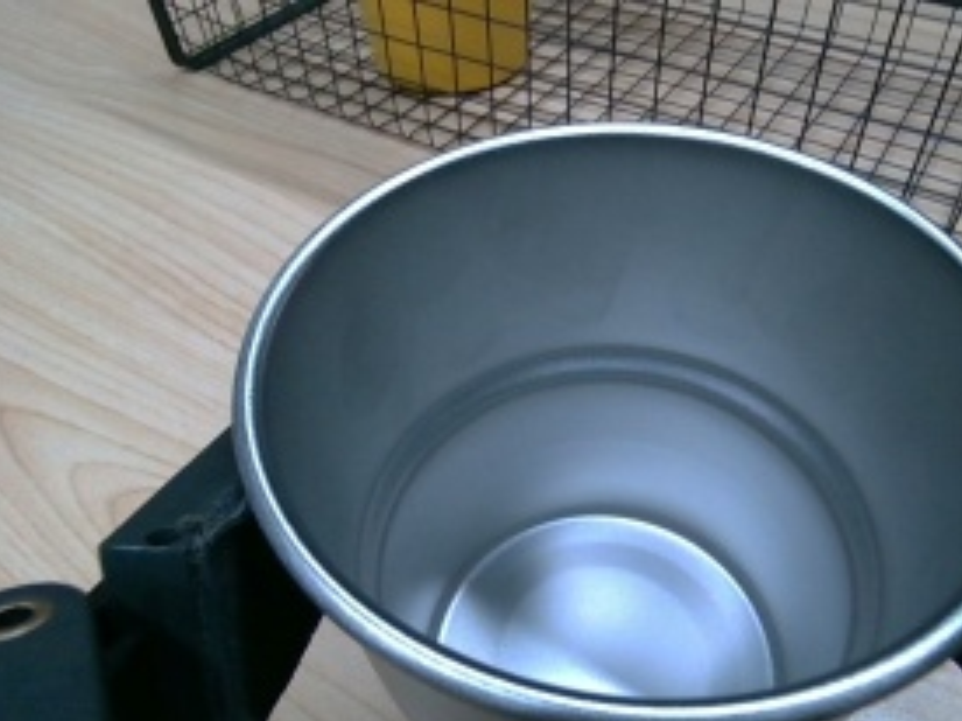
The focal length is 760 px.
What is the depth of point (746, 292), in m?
0.10
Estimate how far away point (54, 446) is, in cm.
17.9
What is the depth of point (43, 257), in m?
0.23
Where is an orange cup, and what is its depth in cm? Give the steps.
Position in the image: (446, 40)
Edge pixels: (372, 47), (526, 47)
Size in pixels = 526 - 372 = 154 px
Actual size ≈ 5.6 cm
Depth = focal length · actual size / size in pixels = 760 · 5.6 / 154 = 27.6 cm
